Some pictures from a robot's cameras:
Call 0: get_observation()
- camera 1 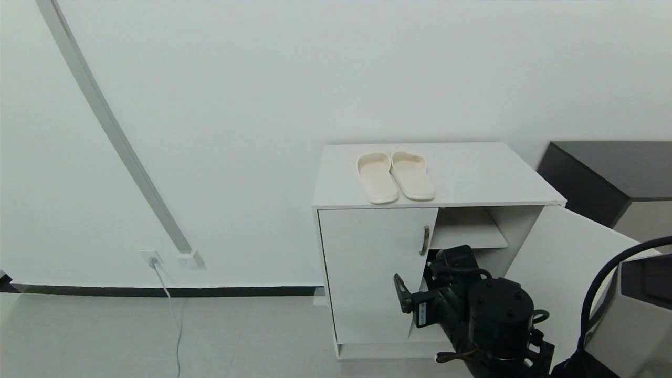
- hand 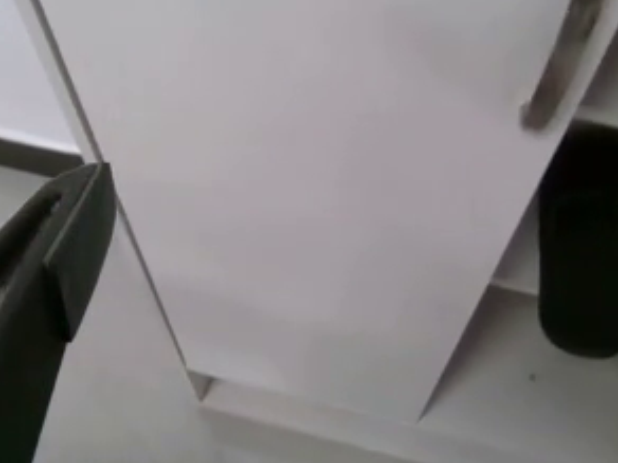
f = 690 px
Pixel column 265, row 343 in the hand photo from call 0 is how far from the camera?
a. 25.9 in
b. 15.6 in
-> a
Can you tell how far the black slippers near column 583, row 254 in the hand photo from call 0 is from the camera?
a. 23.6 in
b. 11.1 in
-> a
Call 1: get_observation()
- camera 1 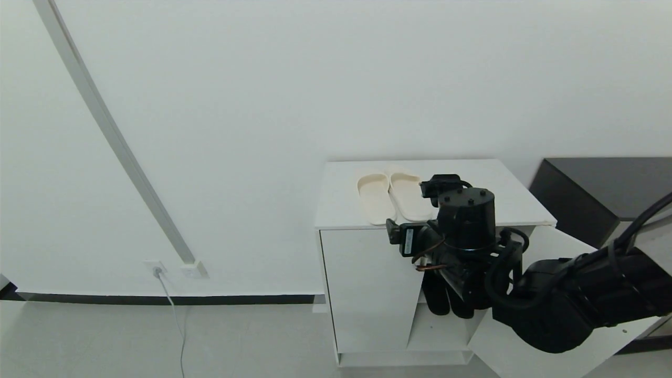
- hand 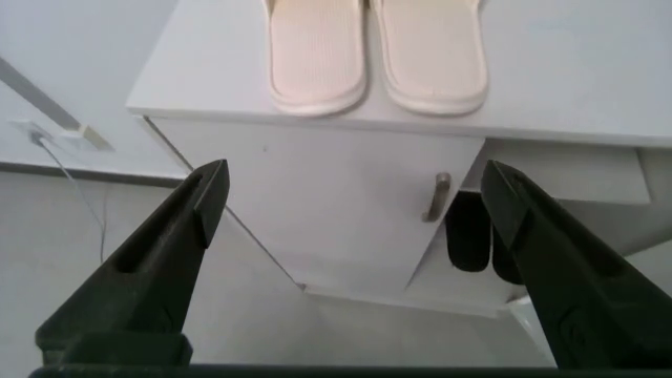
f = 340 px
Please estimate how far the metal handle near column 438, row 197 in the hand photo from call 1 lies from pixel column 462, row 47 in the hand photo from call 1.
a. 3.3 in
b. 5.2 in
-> b
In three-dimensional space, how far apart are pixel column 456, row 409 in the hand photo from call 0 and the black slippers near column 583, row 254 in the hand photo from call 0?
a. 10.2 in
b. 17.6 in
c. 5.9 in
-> a
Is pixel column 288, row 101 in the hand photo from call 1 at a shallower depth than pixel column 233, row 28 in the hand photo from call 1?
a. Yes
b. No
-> a
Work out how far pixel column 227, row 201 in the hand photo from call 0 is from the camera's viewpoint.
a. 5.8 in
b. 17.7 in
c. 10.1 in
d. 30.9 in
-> b
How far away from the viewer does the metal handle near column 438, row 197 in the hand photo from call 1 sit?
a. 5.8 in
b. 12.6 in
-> b
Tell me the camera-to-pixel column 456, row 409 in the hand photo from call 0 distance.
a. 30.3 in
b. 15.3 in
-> a
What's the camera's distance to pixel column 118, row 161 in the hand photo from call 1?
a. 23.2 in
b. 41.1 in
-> b
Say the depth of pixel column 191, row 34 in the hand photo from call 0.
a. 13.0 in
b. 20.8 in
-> a
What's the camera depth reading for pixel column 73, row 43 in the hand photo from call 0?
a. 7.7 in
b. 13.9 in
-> b
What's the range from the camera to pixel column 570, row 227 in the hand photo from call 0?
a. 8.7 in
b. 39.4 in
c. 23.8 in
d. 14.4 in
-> c
